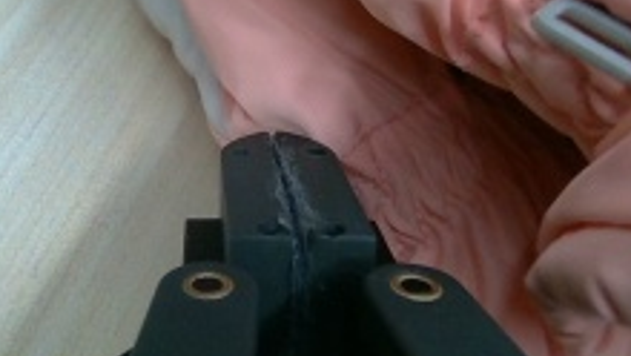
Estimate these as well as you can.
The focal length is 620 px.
How much more distant from the viewpoint is point (511, 216) than point (598, 24)?
=> 35 millimeters
the camera and point (434, 35) less than 70 millimeters apart? True or false?
=> False
i need the depth for point (477, 147)
=> 128 millimeters
Out of point (509, 12) and point (500, 265), which is closer in?
=> Point (509, 12)
How far from point (509, 12) is point (500, 265)?
=> 47 millimeters
How much distance separates the camera from point (311, 239)?
=> 80 millimeters
